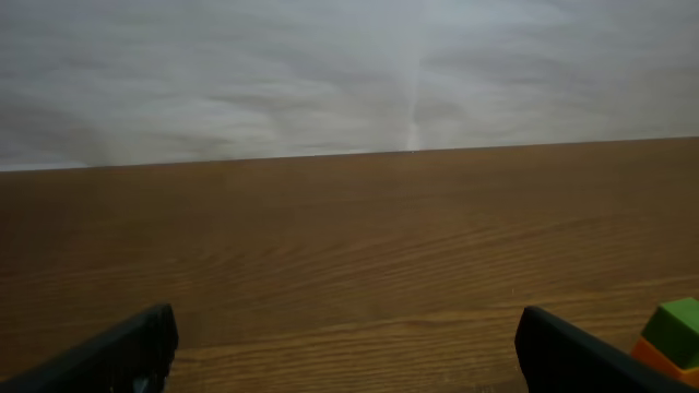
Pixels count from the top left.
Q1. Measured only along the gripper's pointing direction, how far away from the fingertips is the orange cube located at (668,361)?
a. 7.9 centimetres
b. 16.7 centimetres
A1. a

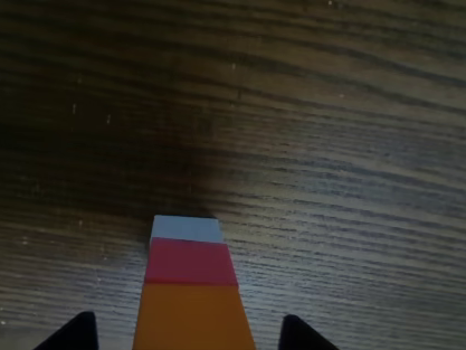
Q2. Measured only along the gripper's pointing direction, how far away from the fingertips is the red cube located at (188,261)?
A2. 1.9 centimetres.

